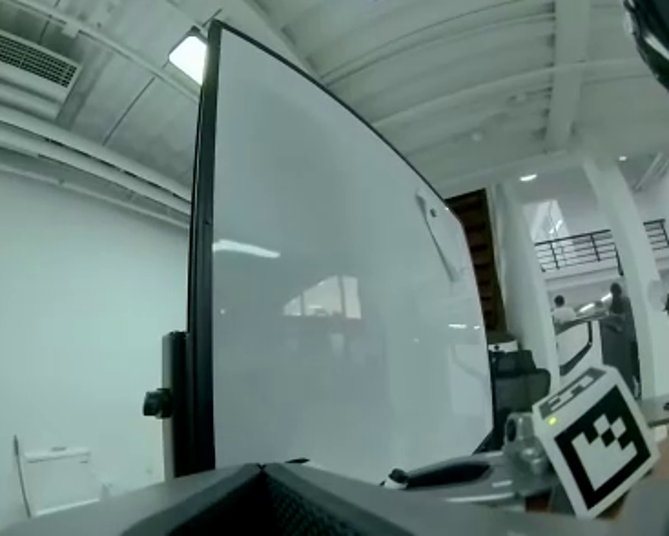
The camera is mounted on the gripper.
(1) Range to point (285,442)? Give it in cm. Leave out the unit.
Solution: 24.0
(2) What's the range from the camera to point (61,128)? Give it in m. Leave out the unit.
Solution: 1.161
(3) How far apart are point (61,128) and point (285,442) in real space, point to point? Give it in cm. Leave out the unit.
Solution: 219.5
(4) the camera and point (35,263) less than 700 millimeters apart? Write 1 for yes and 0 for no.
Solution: 0
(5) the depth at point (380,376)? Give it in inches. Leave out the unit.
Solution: 16.3
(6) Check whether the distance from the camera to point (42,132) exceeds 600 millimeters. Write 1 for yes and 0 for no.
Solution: 1
